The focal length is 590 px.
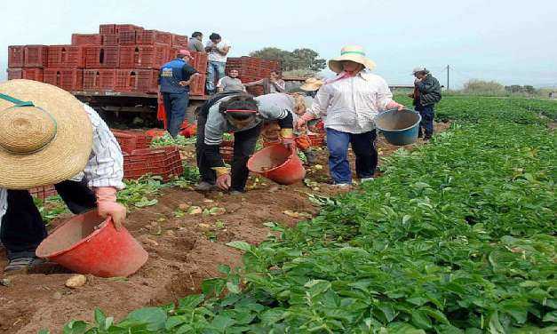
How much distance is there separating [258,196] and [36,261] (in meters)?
2.40

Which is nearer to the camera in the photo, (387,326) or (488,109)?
(387,326)

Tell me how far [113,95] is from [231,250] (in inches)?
340

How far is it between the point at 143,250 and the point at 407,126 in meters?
4.32

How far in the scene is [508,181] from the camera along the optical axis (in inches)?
182

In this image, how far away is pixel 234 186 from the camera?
578 cm

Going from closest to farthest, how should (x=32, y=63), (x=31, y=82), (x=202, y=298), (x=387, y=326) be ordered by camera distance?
(x=387, y=326) < (x=202, y=298) < (x=31, y=82) < (x=32, y=63)

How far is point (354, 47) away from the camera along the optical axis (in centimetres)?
636

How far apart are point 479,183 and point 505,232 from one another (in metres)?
1.30

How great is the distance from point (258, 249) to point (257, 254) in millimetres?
119

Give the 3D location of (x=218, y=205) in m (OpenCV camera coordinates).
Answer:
(-0.52, 0.34, 5.20)

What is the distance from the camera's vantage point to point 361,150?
6684 mm

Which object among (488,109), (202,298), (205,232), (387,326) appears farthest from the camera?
(488,109)

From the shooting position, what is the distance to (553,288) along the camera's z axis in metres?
2.02

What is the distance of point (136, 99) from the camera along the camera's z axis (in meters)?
12.0

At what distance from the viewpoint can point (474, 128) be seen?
13.3 meters

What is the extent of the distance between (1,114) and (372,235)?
6.34ft

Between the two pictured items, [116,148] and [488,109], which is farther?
[488,109]

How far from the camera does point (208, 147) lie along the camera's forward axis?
5.34m

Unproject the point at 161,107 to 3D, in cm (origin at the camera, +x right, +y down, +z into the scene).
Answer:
(-222, -114, 1119)

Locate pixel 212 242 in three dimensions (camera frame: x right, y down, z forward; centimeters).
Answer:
(-43, 49, 389)

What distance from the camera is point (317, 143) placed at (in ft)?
30.8

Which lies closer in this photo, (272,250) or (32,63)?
(272,250)
